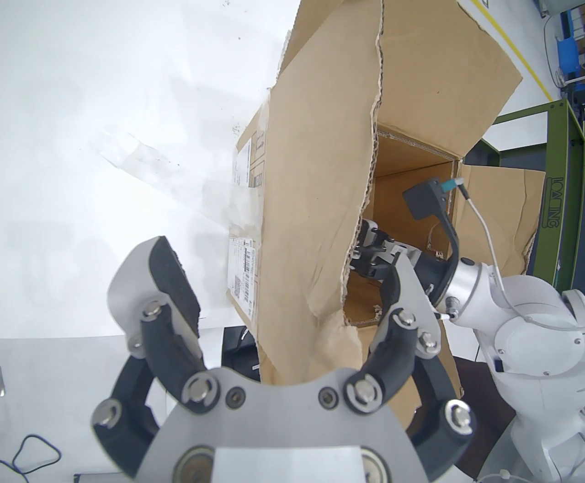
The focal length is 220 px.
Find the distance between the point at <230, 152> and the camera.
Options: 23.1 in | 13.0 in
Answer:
13.0 in
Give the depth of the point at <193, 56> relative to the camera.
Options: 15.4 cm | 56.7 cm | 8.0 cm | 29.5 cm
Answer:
29.5 cm
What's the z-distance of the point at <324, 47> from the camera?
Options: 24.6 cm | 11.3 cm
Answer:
11.3 cm
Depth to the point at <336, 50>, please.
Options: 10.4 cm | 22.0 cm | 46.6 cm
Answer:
10.4 cm
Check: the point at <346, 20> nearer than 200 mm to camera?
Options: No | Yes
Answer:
Yes
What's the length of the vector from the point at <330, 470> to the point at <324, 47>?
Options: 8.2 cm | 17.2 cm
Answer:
17.2 cm
